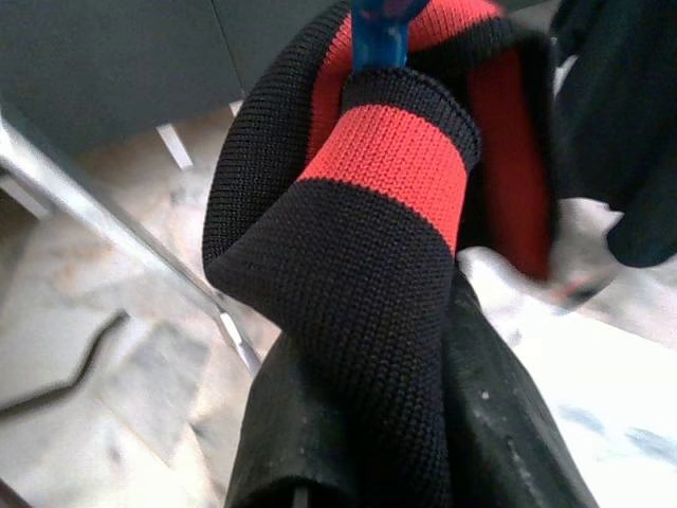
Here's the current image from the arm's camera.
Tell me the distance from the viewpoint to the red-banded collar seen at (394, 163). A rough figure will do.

6 centimetres.

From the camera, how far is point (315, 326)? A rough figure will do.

6 centimetres.

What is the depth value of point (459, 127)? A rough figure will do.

7 centimetres.

